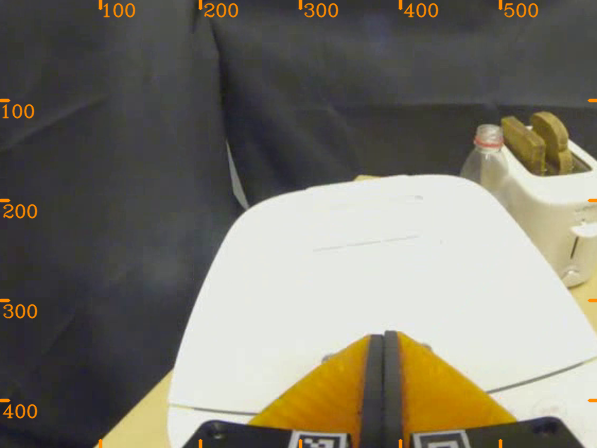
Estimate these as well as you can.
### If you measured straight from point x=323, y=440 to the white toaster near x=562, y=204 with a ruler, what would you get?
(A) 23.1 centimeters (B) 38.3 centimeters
(B) 38.3 centimeters

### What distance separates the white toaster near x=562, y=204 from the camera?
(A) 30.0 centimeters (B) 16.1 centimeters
(A) 30.0 centimeters

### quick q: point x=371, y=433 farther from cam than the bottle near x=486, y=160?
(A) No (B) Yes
(A) No

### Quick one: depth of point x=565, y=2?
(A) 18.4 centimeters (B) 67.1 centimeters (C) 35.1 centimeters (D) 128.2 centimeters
(C) 35.1 centimeters

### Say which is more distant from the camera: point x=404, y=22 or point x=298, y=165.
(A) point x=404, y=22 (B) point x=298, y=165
(B) point x=298, y=165

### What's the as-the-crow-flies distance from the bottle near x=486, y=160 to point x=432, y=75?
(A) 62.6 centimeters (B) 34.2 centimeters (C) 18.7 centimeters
(B) 34.2 centimeters

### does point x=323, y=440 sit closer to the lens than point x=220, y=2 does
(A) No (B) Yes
(B) Yes

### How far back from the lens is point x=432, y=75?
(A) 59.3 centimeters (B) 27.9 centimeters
(A) 59.3 centimeters

